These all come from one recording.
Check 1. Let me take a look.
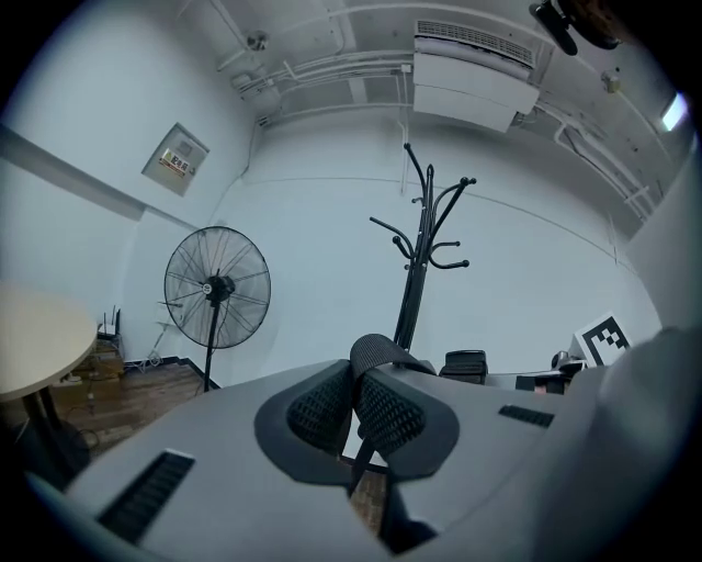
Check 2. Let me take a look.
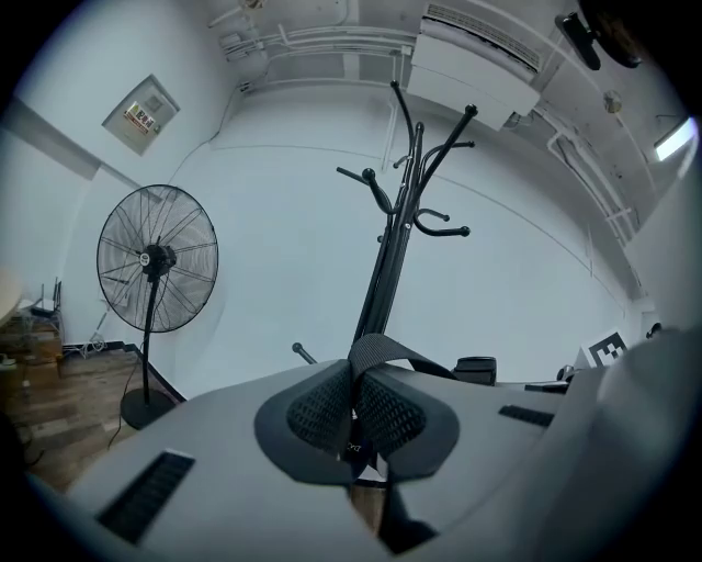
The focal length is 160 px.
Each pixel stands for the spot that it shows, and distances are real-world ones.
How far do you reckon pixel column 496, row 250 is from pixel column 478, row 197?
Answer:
45.5 centimetres
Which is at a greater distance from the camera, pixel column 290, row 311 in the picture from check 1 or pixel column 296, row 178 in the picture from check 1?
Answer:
Pixel column 296, row 178 in the picture from check 1
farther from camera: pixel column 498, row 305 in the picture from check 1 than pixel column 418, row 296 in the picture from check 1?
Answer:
Yes
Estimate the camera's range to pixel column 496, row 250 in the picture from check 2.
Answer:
95.6 centimetres
